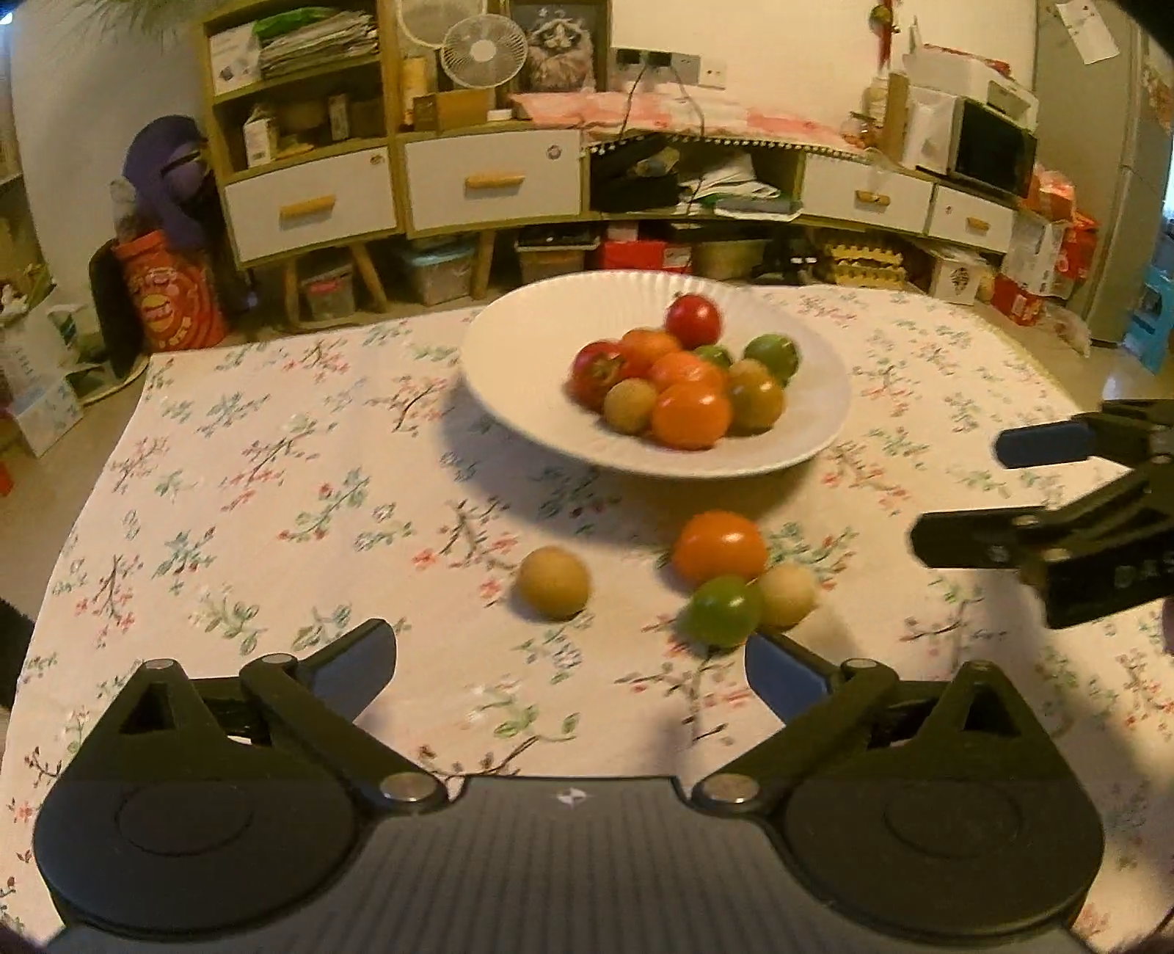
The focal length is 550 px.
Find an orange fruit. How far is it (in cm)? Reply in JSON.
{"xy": [720, 547], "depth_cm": 20.7}
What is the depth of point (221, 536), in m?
0.235
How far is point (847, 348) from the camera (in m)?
0.366
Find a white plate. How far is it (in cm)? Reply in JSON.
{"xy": [514, 353], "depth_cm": 29.4}
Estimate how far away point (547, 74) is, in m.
1.023
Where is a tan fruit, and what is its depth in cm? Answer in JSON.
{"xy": [555, 582], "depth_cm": 20.2}
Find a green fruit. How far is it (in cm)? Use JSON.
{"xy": [721, 611], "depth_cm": 19.0}
